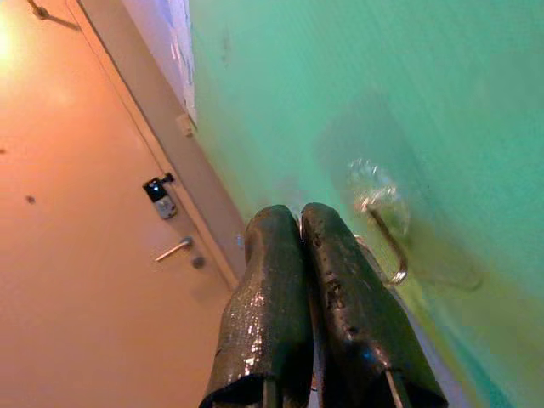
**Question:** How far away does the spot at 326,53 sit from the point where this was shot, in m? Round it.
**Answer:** Roughly 0.10 meters from the viewpoint.

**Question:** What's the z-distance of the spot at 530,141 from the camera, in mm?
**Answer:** The depth is 61 millimeters.

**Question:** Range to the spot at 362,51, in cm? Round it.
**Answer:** Somewhere near 9 centimeters.

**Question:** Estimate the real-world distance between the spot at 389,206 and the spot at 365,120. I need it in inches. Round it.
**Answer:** Estimated: 1 inch.

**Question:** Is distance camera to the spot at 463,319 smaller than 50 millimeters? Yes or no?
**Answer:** no

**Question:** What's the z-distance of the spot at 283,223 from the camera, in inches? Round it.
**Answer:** That's 3 inches.

